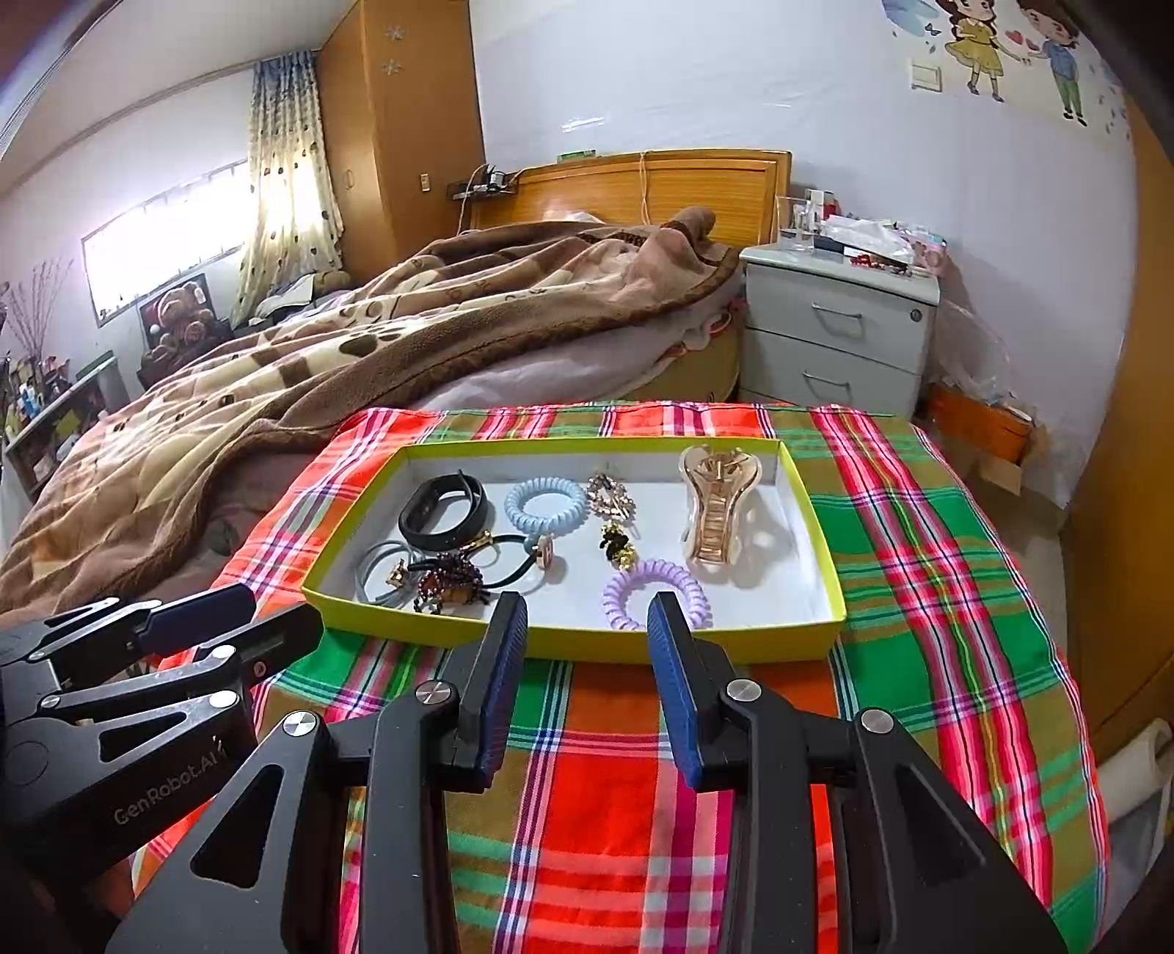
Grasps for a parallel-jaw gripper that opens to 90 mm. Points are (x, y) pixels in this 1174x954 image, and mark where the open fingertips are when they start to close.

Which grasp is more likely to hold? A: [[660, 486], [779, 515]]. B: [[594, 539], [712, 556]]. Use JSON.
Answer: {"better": "A", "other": "finger_hits_object"}

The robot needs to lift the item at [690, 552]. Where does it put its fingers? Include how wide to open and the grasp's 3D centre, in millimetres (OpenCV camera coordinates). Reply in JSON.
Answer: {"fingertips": [[657, 510], [771, 524]], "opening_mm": 67, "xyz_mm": [74, 14, 252]}

